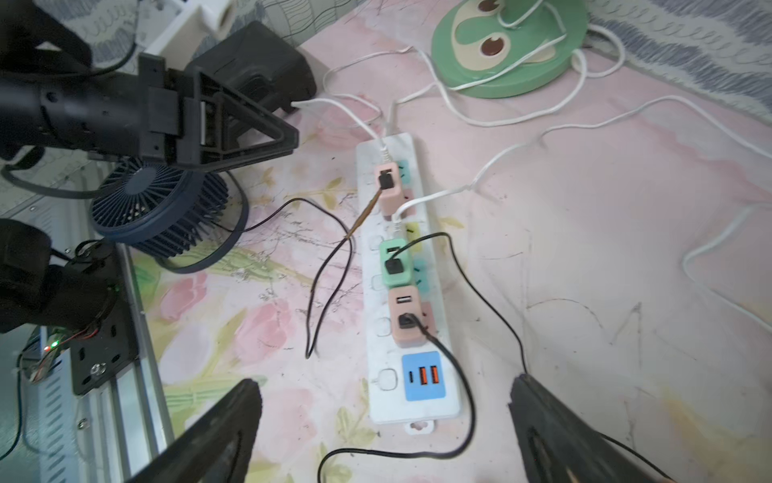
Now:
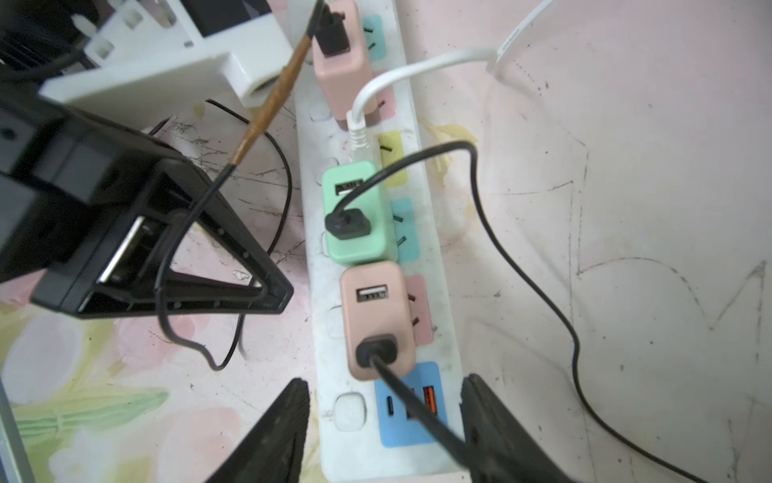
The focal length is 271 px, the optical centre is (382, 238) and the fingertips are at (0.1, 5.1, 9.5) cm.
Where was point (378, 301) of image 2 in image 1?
[406, 303]
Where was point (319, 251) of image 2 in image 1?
[371, 287]
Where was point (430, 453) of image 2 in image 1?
[435, 404]
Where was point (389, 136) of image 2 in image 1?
[411, 224]
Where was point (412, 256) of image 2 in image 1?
[424, 290]
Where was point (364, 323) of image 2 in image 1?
[399, 313]
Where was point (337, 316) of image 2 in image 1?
[381, 324]
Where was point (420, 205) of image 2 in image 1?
[429, 263]
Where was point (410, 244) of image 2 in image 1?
[423, 283]
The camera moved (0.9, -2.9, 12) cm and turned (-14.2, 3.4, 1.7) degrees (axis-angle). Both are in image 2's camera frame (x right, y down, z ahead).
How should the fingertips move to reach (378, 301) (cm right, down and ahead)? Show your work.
Same point in image 1: (406, 303)
Lens distortion: small
Without the rotation = (406, 303) rotated by (14.2, -3.4, -1.7) degrees = (390, 234)
Disparity in y = 234 − 301 = -67 px
Pixels from centre = 234 − 238 = -4 px
Depth = (focal length × move down − pixels from centre × move ahead) / disparity = (271 × (-2.9) − (-4) × 12) / (-67) = (-785.9 − (-48)) / (-67) = -737.9 / (-67) = 11.0 cm
Right of the camera ≈ -0.2 cm
Down from the camera ≈ 2.4 cm
From the fingertips = (right, down, depth) − fingertips = (-0.2, 2.4, 11.0) − (0.1, 5.1, 9.5) = (-0.3, -2.7, 1.5) cm
Between the fingers? no
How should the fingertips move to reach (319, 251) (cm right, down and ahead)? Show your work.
Same point in image 1: (371, 287)
Lens distortion: small
Without the rotation = (371, 287) rotated by (14.2, -3.4, -1.7) degrees = (355, 220)
Disparity in x = 355 − 319 = 36 px
Pixels from centre = 355 − 382 = -27 px
Depth = (focal length × move right − pixels from centre × move ahead) / disparity = (271 × 0.9 − (-27) × 12) / 36 = (243.9 − (-324)) / 36 = 567.9 / 36 = 15.8 cm
Right of the camera = (x − centre x) × depth / focal length = (319 − 382) × 15.8 / 271 = -3.7 cm
Down from the camera = (y − centre y) × depth / focal length = (251 − 238) × 15.8 / 271 = 0.8 cm
From the fingertips = (right, down, depth) − fingertips = (-3.7, 0.8, 15.8) − (0.1, 5.1, 9.5) = (-3.8, -4.3, 6.3) cm
Between the fingers? no
